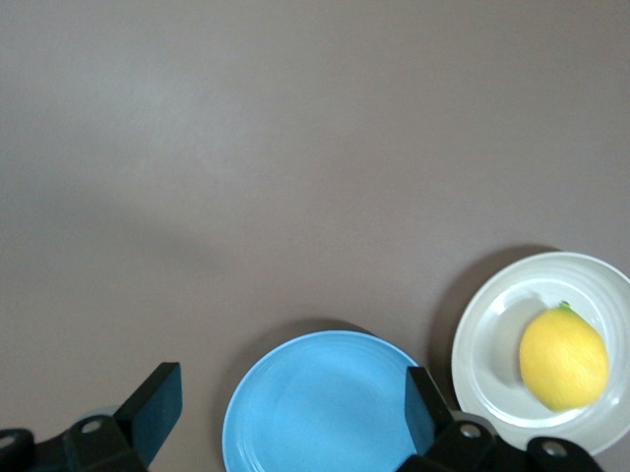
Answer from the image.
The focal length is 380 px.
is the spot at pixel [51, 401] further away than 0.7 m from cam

No.

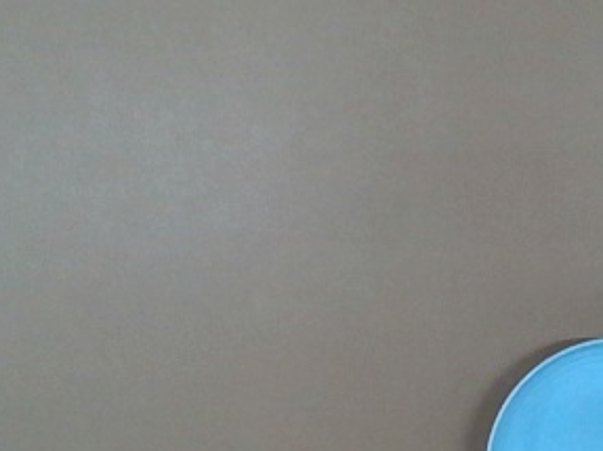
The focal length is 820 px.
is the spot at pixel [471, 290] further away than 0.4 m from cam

Yes.

